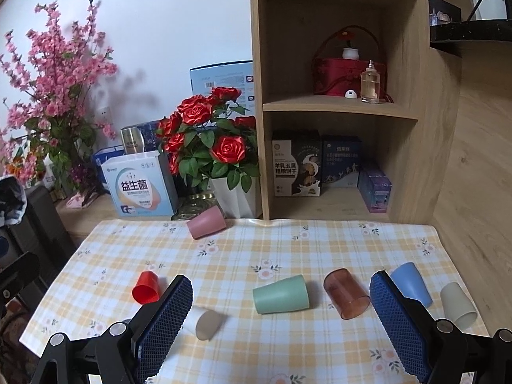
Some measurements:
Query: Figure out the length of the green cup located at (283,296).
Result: 10.4 cm
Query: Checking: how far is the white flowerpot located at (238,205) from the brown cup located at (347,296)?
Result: 42.3 cm
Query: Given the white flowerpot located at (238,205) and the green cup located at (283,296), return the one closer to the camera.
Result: the green cup
